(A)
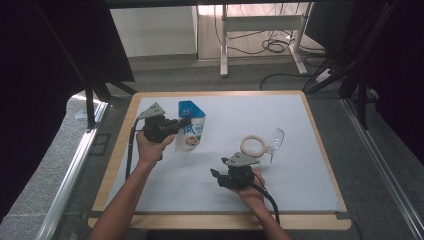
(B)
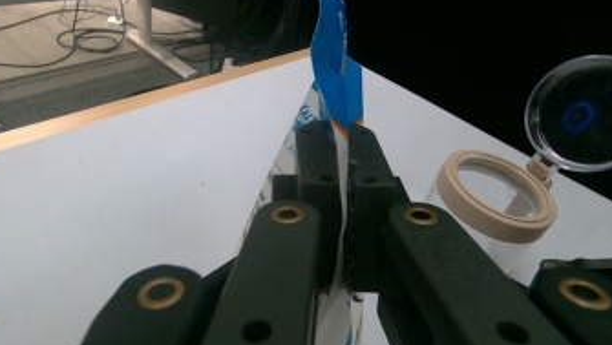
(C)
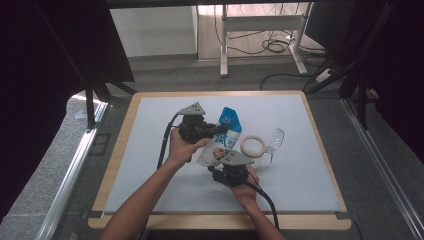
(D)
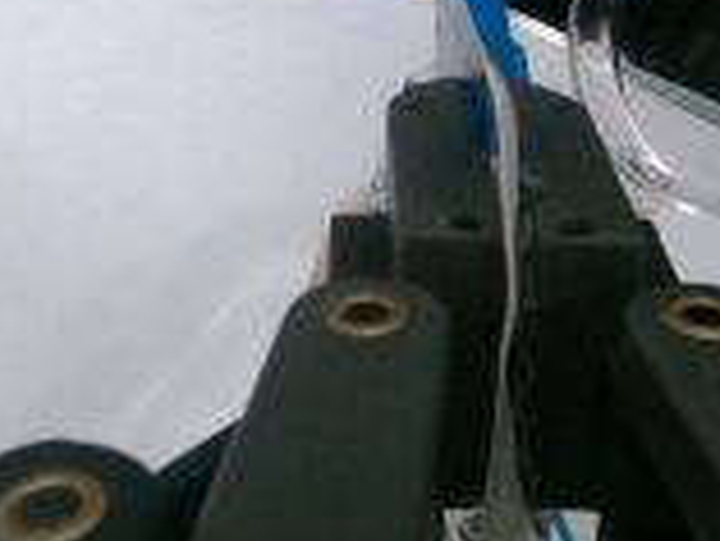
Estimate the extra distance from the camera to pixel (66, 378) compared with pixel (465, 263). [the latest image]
approx. 0.211 meters
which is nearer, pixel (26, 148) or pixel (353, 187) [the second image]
pixel (353, 187)
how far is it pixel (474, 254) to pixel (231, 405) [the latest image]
approx. 0.227 meters
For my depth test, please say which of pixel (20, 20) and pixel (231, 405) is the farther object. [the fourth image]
pixel (20, 20)
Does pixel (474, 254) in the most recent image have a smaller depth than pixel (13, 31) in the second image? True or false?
true
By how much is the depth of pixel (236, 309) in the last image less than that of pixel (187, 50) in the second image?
1.640 meters
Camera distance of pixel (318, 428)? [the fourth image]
approx. 0.067 meters
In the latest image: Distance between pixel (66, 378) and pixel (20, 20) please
approx. 0.172 meters
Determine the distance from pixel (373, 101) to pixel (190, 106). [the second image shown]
approx. 0.241 meters
